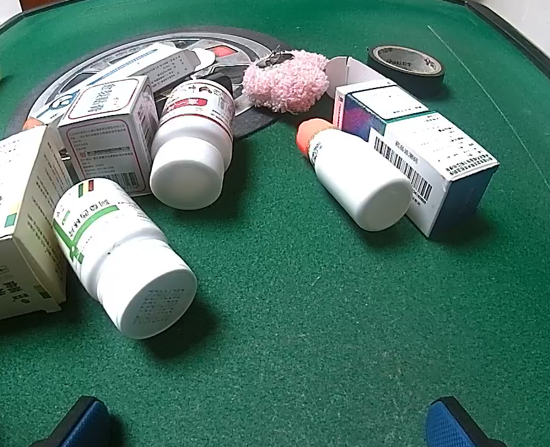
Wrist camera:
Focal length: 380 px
Operator: I wonder if the spot at 58,20 is further away from the camera than the blue-and-white carton located at 432,163.
Options: Yes | No
Robot: Yes
Operator: farther from camera: the green label located at 74,242 than the orange cap located at 308,136?
Options: No | Yes
Robot: No
Operator: what is distance of the spot at 14,433 to the camera
Options: 41.4 centimeters | 9.7 centimeters | 20.0 centimeters
Robot: 9.7 centimeters
Operator: Please estimate how far the blue-and-white carton located at 432,163 lies from the orange cap located at 308,136.
Options: 9.0 centimeters | 6.1 centimeters | 13.1 centimeters
Robot: 6.1 centimeters
Operator: closer to camera: the spot at 155,124 or the spot at 428,138?
Options: the spot at 155,124 | the spot at 428,138
Robot: the spot at 428,138
Operator: Estimate the distance between the camera and the spot at 173,246.
Options: 48.0 centimeters | 15.3 centimeters | 85.0 centimeters | 27.1 centimeters
Robot: 15.3 centimeters
Operator: What's the range from the camera to the spot at 479,277?
Options: 6.7 centimeters | 30.9 centimeters | 3.1 centimeters | 14.4 centimeters
Robot: 14.4 centimeters
